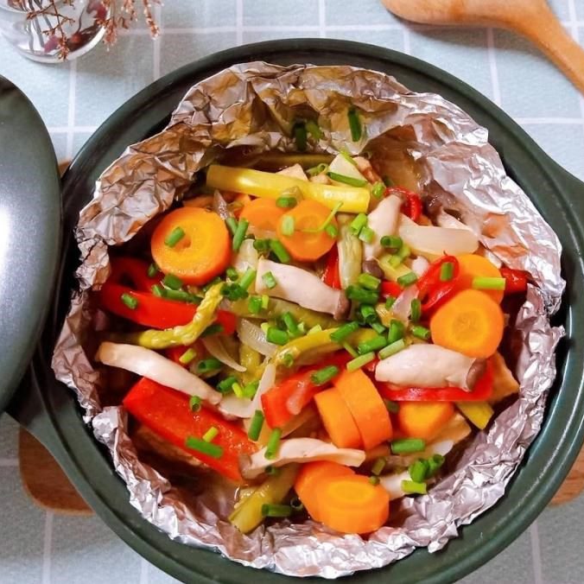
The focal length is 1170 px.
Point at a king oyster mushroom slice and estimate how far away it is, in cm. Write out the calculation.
Location: (301, 455)
Opposite edges: (240, 460), (365, 453)
Apparent size = √((365 - 240)² + (460 - 453)²) = 125 px
True size ≈ 4.7 cm
Distance = focal length × true size / apparent size = 1170 × 4.7 / 125 = 44.0 cm
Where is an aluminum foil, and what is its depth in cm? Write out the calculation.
Location: (447, 191)
Opposite edges: (281, 66), (376, 564)
Apparent size = √((376 - 281)² + (564 - 66)²) = 507 px
True size ≈ 19.2 cm
Distance = focal length × true size / apparent size = 1170 × 19.2 / 507 = 44.3 cm
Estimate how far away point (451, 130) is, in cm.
44.9
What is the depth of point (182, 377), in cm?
44.7
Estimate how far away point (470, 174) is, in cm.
45.8
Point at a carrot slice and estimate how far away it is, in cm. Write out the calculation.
Location: (192, 244)
Opposite edges: (150, 238), (229, 252)
Apparent size = √((229 - 150)² + (252 - 238)²) = 80 px
True size ≈ 3.2 cm
Distance = focal length × true size / apparent size = 1170 × 3.2 / 80 = 46.8 cm
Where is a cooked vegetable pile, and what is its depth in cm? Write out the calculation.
Location: (307, 337)
Opposite edges: (99, 300), (510, 371)
Apparent size = √((510 - 99)² + (371 - 300)²) = 417 px
True size ≈ 16.2 cm
Distance = focal length × true size / apparent size = 1170 × 16.2 / 417 = 45.5 cm
